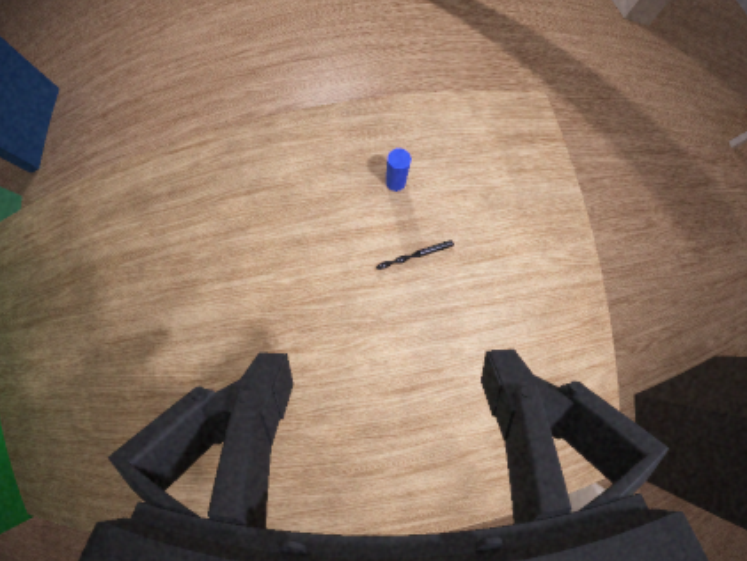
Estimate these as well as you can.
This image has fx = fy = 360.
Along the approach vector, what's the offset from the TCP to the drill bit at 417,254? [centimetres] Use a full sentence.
In the gripper's forward direction, the gap from the tips to the drill bit at 417,254 measures 30 cm.
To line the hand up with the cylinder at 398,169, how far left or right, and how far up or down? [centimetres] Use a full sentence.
For a straight-on approach to the cylinder at 398,169, shift the end effector 1 cm to the right and 3 cm up.
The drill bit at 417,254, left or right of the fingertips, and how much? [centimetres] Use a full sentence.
Measured left/right from the fingertips, the drill bit at 417,254 sits 4 cm to the right.
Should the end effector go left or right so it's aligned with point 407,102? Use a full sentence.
Relative to the end effector, point 407,102 falls on the right.
